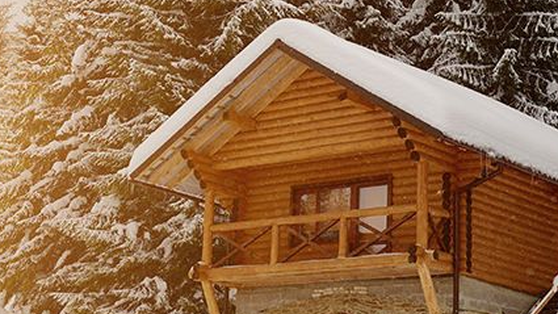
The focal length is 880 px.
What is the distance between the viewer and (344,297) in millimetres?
16024

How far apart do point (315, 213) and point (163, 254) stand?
5792 mm

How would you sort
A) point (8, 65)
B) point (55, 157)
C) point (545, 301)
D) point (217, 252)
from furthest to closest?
point (8, 65)
point (55, 157)
point (217, 252)
point (545, 301)

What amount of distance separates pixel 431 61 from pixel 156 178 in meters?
13.0

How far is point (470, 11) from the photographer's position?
86.4 ft

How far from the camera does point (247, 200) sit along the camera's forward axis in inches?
716

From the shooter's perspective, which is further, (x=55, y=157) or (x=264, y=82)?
(x=55, y=157)

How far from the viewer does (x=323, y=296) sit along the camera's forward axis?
16.3 m

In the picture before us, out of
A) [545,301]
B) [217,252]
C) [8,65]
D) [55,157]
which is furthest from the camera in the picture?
[8,65]

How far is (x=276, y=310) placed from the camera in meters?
16.9

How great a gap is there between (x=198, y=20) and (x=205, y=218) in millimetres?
7659

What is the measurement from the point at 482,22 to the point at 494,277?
39.6ft

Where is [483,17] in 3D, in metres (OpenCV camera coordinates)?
(6.09, -4.14, 26.10)

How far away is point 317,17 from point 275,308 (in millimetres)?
11524

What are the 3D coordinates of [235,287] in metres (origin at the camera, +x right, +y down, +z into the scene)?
(-0.87, 2.60, 17.64)

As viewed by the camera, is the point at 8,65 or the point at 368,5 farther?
the point at 8,65

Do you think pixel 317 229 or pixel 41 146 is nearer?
pixel 317 229

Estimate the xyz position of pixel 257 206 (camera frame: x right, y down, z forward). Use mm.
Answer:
(-427, 1020, 18008)

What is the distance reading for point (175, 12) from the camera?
2251cm

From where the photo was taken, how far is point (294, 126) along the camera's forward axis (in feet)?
54.4

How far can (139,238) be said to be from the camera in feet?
71.1

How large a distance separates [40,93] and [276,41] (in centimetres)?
1205

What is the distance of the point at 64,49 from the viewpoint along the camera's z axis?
25476 millimetres
